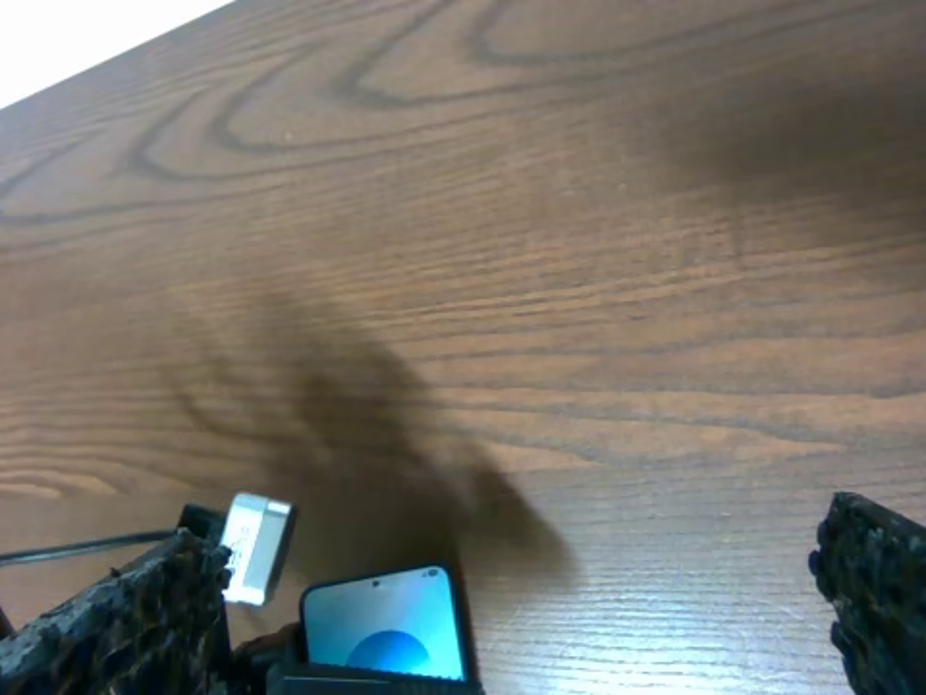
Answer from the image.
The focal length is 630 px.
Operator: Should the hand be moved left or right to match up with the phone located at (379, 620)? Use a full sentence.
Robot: The lateral correction needed for the phone located at (379, 620) is to the left.
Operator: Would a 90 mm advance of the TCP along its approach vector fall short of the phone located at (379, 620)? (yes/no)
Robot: yes
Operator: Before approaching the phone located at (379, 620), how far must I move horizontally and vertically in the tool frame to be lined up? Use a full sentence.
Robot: To center the phone located at (379, 620) on the tool axis, the gripper moves 57 mm to the left and 183 mm down.
